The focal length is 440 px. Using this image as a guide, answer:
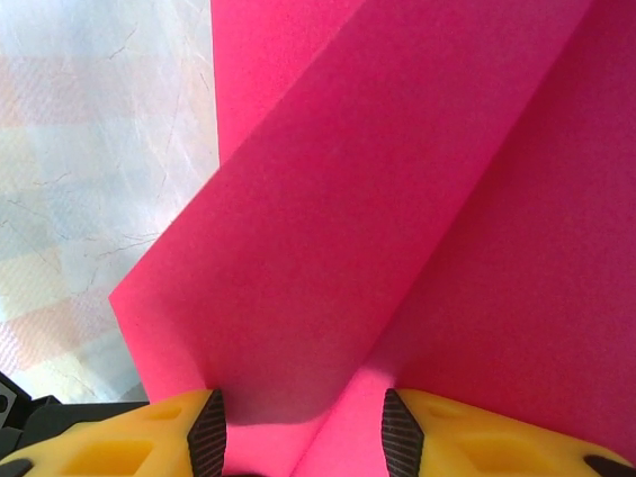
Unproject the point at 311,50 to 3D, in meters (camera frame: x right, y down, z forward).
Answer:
(-0.001, -0.034, 0.080)

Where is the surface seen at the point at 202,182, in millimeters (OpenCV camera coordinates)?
(-30, -14, 112)

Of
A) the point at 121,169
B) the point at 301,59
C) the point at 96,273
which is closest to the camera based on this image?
the point at 301,59

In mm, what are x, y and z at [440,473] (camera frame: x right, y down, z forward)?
(17, 32, 60)

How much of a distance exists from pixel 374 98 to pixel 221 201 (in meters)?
0.029

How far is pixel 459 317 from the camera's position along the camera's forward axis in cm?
7.6

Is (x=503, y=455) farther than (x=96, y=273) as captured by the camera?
No

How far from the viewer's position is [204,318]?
82 mm

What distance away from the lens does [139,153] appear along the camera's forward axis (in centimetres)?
12.6

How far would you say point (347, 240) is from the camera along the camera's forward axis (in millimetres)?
71

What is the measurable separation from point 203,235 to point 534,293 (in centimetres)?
5.3

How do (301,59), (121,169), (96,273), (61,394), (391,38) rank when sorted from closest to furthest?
(391,38) < (301,59) < (121,169) < (96,273) < (61,394)

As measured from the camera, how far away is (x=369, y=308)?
7.8cm

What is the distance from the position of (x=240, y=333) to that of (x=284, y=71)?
51mm

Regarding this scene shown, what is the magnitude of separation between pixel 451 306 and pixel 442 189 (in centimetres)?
2.2

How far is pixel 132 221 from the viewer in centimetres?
14.1

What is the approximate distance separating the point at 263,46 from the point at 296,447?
0.089 m

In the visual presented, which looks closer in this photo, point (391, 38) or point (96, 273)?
point (391, 38)

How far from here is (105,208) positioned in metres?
0.150

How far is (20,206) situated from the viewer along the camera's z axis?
8.14 inches

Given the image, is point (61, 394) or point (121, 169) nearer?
point (121, 169)

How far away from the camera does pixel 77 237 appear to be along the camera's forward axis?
0.174 meters
